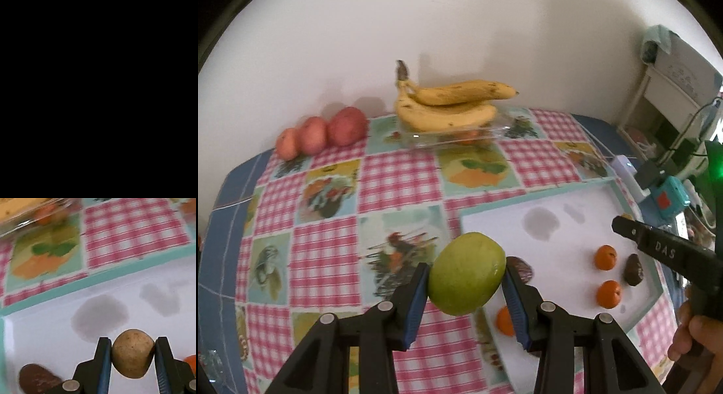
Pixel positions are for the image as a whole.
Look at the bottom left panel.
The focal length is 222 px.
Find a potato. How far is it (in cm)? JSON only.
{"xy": [132, 358], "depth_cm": 10.2}
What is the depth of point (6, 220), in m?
0.244
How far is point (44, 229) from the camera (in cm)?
29.6
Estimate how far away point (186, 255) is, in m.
0.212
